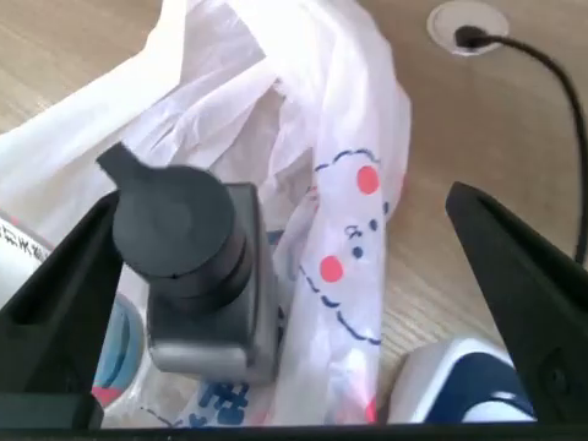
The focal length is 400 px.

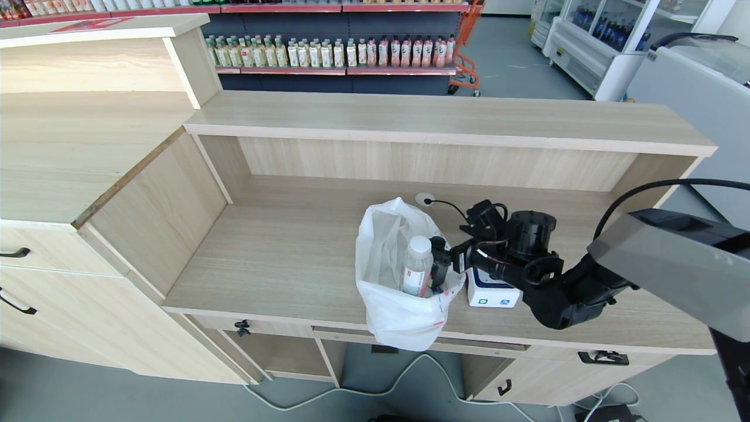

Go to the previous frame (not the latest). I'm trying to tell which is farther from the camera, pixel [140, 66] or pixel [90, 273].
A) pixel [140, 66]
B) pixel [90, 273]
A)
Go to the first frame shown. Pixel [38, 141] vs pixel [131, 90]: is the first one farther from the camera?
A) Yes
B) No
B)
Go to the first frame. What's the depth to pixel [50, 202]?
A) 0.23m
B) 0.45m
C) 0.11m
A)
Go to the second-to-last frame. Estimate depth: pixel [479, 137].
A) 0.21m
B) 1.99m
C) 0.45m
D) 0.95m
A)
